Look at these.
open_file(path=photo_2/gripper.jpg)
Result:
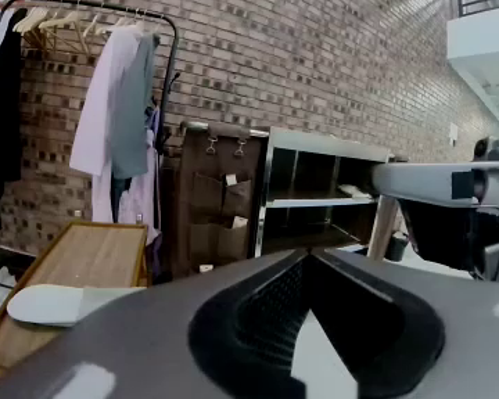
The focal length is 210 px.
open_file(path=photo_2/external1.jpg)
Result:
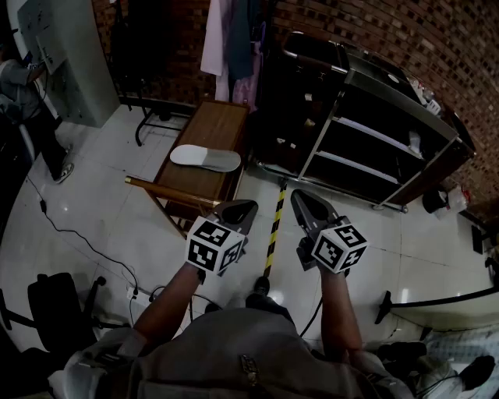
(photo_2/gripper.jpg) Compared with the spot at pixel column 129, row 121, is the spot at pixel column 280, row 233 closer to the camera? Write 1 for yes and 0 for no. 0
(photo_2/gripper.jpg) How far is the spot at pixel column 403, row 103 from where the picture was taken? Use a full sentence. The distance from the camera to the spot at pixel column 403, row 103 comes out to 1.53m.
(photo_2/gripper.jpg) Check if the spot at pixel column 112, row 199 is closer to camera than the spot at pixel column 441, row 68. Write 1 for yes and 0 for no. 1
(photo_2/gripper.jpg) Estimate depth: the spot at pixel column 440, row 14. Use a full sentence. The range from the camera to the spot at pixel column 440, row 14 is 1.26m.
